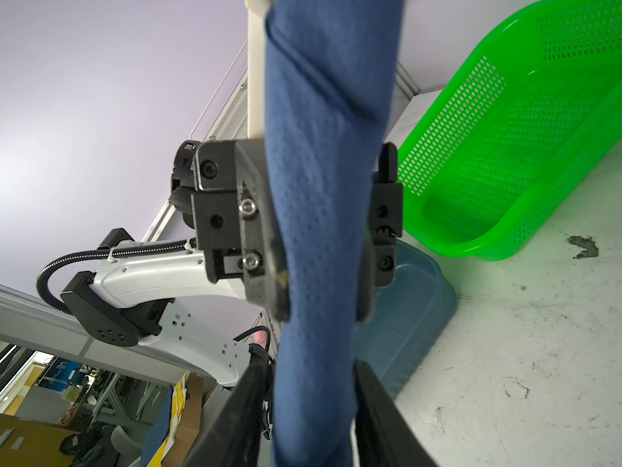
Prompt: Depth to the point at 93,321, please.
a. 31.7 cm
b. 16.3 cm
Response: a. 31.7 cm

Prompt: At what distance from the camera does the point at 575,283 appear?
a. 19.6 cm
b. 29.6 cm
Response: b. 29.6 cm

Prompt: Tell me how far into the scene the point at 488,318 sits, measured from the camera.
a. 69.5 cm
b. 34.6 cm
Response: b. 34.6 cm

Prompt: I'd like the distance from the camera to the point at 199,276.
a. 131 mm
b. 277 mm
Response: b. 277 mm

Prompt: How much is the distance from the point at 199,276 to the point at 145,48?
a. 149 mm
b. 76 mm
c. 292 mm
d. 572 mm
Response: d. 572 mm

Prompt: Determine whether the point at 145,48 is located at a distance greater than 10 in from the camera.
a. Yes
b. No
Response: a. Yes

